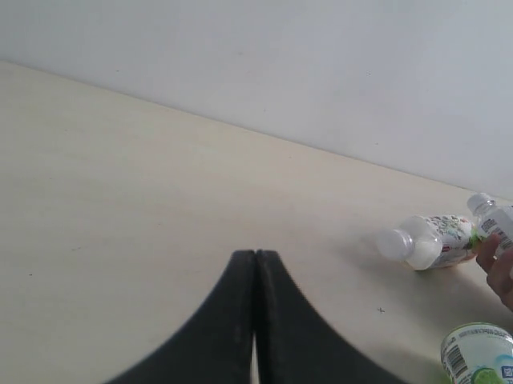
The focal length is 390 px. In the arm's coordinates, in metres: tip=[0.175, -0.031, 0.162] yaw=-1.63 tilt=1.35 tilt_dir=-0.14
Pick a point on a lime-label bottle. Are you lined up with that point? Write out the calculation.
Lime-label bottle: pixel (480, 352)
Spot straight below the gripper: below the picture
Offset right in the picture: about 0.270 m
Offset up in the picture: about 0.123 m
Picture right, in the arm's axes = (cos(yaw), sin(yaw)) = (cos(-1.63), sin(-1.63)) = (-0.059, -0.998)
Picture up, in the arm's axes = (-sin(yaw), cos(yaw)) = (0.998, -0.059)
Move = offset right * picture right + offset up * picture up = 0.270 * (-0.059, -0.998) + 0.123 * (0.998, -0.059) = (0.107, -0.277) m
Goal = tip + move = (0.175, -0.031) + (0.107, -0.277) = (0.282, -0.308) m
Length of the move = sqrt(0.107^2 + (-0.277)^2) = 0.297 m
Lined up (within 0.02 m)? 0.297 >= 0.02, so no
